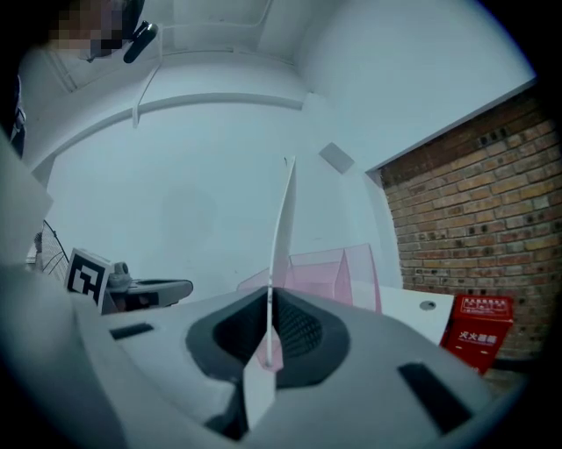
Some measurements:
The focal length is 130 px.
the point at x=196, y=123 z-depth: 600 mm
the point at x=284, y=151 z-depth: 746 mm
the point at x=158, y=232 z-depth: 474 mm
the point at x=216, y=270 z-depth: 534 mm
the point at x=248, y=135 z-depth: 692 mm
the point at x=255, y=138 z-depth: 703 mm
